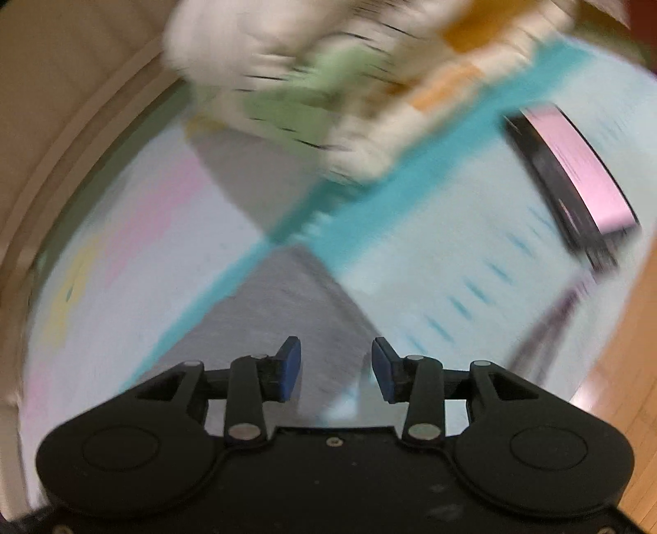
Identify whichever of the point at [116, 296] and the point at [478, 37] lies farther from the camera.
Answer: The point at [116, 296].
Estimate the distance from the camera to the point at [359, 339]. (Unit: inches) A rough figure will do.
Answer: About 9 inches.
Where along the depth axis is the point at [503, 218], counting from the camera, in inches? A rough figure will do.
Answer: About 9 inches.
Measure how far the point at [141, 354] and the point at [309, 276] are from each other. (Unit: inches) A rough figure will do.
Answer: About 10 inches.
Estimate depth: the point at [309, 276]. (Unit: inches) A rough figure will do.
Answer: About 10 inches.
